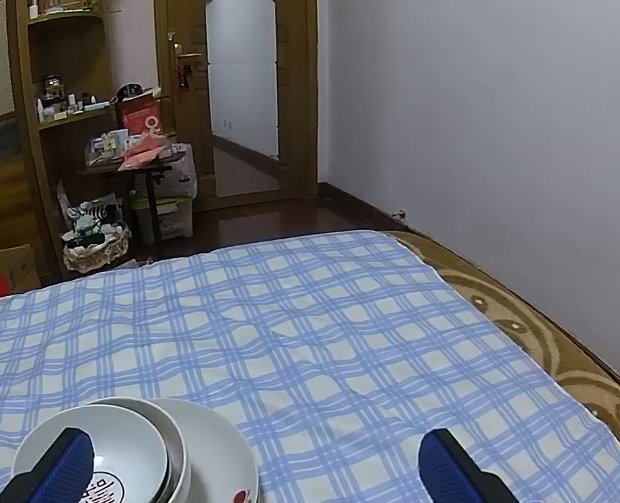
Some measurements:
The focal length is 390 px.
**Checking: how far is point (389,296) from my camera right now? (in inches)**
21.4 inches.

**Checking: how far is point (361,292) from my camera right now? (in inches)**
21.7 inches.

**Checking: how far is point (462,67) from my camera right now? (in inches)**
53.6 inches.

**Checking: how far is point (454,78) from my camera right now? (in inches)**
55.8 inches.

